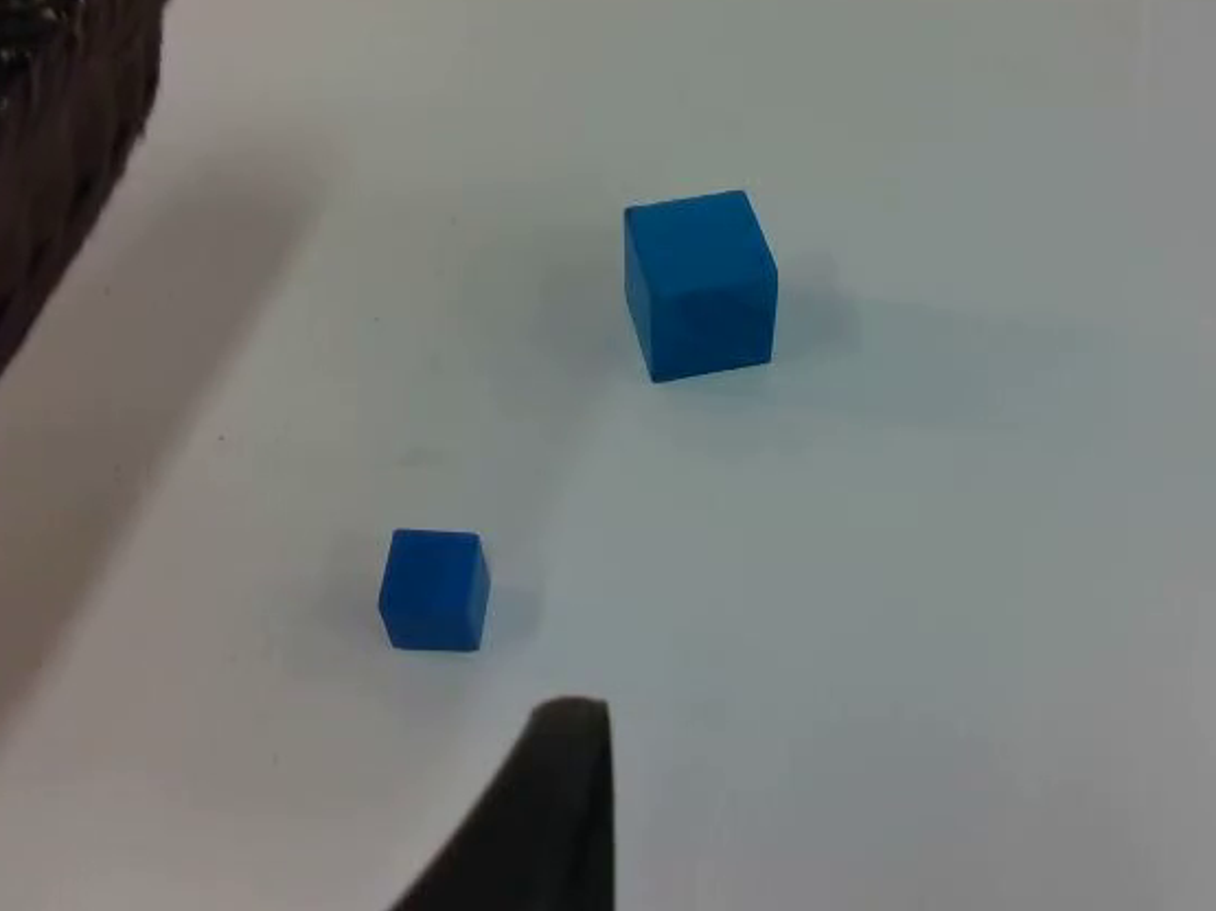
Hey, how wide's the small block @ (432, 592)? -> 3.7 cm
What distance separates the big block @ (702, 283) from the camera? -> 48.7 cm
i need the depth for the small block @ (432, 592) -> 42.7 cm
